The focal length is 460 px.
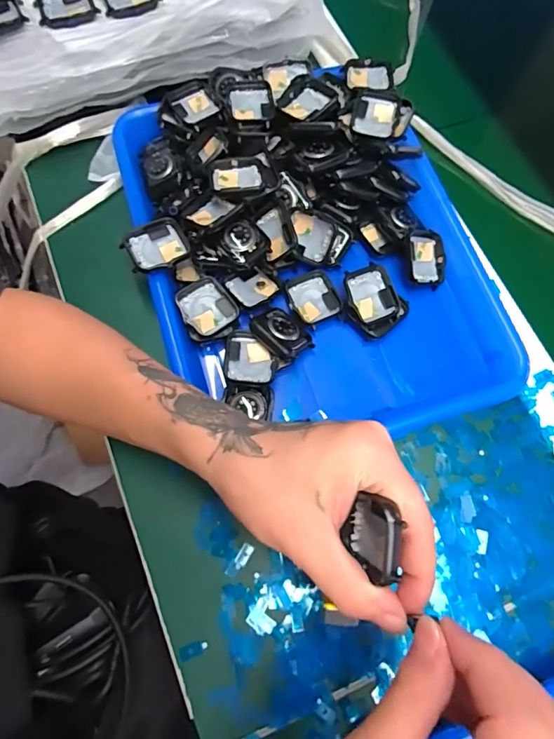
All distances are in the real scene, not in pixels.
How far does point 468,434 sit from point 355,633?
0.16 m

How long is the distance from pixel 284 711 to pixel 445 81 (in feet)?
4.22

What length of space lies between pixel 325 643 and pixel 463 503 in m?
0.13

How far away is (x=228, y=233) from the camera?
1.140 feet

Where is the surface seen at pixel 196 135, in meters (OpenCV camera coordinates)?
(-0.068, -0.196, 0.381)

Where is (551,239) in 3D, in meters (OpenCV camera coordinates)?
(0.250, -0.118, 0.415)

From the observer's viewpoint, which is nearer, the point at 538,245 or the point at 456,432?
the point at 456,432

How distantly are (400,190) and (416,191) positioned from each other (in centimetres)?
1.6

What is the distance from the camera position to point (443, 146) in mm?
420

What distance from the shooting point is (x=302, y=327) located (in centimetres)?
35.0

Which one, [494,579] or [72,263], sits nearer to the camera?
[494,579]

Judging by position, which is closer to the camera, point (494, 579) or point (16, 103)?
point (494, 579)

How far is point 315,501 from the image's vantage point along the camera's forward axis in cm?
20.6

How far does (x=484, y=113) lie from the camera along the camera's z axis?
3.969 ft

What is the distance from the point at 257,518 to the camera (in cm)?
21.6

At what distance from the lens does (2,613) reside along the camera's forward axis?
0.30 metres

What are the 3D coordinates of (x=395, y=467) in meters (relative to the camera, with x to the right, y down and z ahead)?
(0.052, 0.042, 0.198)

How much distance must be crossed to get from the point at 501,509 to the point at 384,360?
0.14 metres

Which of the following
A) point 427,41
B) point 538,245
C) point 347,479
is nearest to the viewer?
point 347,479

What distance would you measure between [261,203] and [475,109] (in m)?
1.13

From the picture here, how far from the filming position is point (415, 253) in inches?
14.41

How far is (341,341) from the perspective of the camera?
0.36 meters

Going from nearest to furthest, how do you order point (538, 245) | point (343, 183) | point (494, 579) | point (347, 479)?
point (347, 479)
point (494, 579)
point (343, 183)
point (538, 245)
